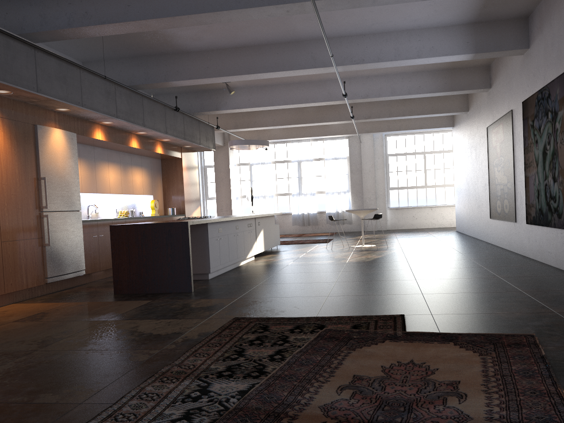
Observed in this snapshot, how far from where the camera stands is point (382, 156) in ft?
65.2

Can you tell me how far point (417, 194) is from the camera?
65.3 ft

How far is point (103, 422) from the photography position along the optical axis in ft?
8.56

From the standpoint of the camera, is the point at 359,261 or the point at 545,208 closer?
the point at 545,208

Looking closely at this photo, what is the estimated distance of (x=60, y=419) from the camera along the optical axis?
9.06 feet

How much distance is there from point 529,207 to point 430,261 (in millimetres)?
1878

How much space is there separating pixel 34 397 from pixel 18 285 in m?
4.26

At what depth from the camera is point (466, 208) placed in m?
14.9

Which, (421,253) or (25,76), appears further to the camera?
(421,253)

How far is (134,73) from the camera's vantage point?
31.3 ft

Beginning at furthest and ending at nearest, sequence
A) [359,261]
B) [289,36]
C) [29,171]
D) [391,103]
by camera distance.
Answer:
[391,103]
[359,261]
[289,36]
[29,171]

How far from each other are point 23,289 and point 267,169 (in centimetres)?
1429

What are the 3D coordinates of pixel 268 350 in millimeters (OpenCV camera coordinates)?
(-102, 1038, 3785)

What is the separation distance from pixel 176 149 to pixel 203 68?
3.55 meters

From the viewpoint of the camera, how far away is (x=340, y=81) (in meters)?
9.16

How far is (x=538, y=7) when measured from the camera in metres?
7.69

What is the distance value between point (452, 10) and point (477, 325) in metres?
5.47

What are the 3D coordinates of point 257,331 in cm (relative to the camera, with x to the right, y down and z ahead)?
(-21, 104, 439)

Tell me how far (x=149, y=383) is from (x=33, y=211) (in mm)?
5024

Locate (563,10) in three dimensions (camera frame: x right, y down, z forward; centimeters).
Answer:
(373, -266, 666)

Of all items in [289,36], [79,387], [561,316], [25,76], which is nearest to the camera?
[79,387]

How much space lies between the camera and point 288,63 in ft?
29.5

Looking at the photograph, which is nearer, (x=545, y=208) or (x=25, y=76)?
(x=25, y=76)
